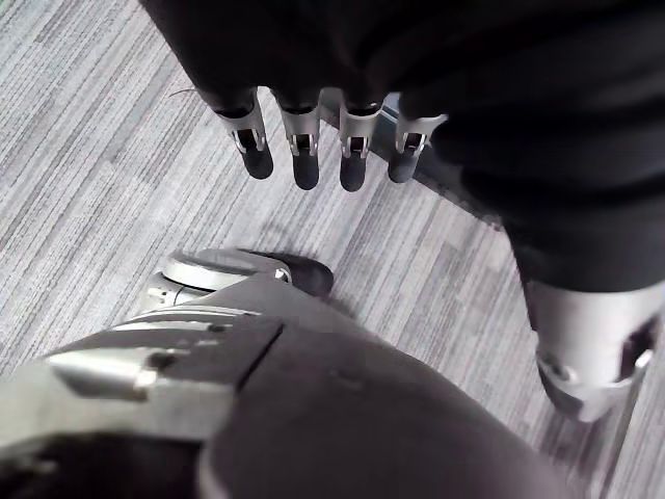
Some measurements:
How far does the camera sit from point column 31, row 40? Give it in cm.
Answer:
The depth is 50.9 centimetres.
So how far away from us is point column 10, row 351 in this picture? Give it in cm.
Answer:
It's roughly 48.3 centimetres from the lens.
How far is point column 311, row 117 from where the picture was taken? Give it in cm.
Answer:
13.3 centimetres, roughly.
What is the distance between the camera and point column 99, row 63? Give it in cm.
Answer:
Around 52.7 centimetres.
